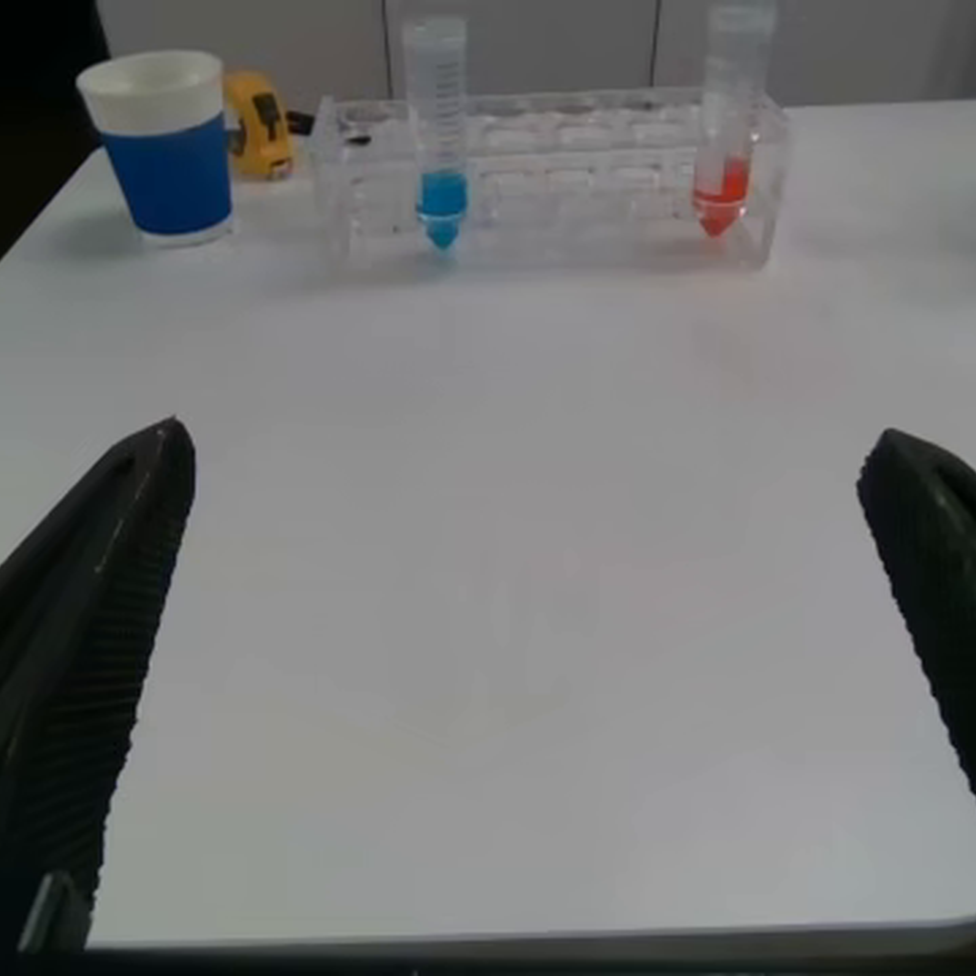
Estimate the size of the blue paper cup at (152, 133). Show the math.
Physical span ≈ 10.8 cm
Edge pixels: (147, 52), (161, 244)
Span in the image = √((161 − 147)² + (244 − 52)²) = 193 px
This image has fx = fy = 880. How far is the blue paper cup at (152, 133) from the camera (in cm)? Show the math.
Depth = focal length × physical span / span in the image = 880 × 10.8 / 193 = 49.2 cm
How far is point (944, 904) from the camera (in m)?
0.216
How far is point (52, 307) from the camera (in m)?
0.467
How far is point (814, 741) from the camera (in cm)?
25.2
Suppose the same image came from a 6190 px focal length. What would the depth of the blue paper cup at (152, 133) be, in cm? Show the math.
Depth = focal length × physical span / span in the image = 6190 × 10.8 / 193 = 346.4 cm
